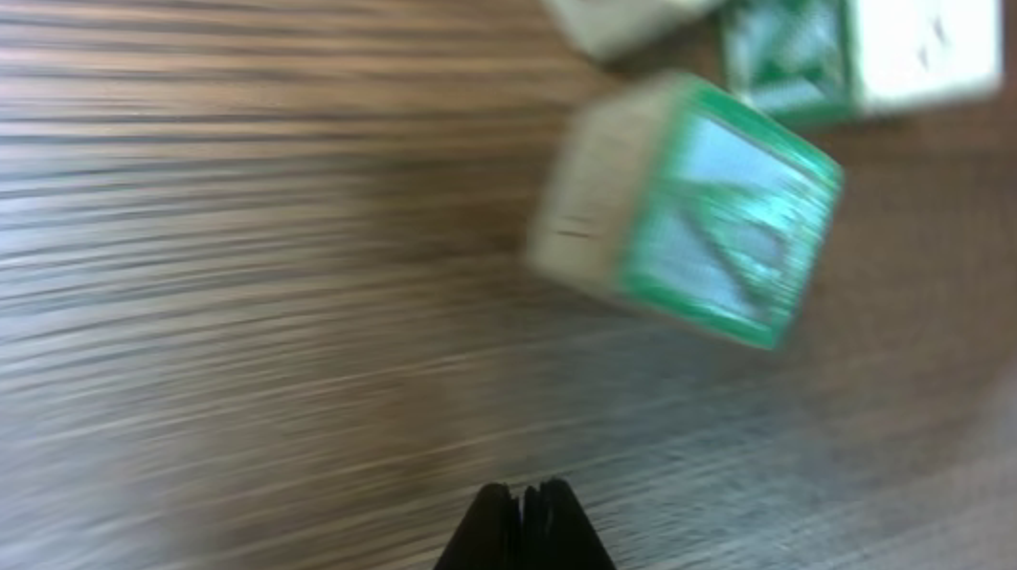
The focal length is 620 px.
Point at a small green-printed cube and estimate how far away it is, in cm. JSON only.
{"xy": [690, 199], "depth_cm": 8.1}
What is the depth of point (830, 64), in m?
0.09
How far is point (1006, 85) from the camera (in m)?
0.14
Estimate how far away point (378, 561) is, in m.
0.10
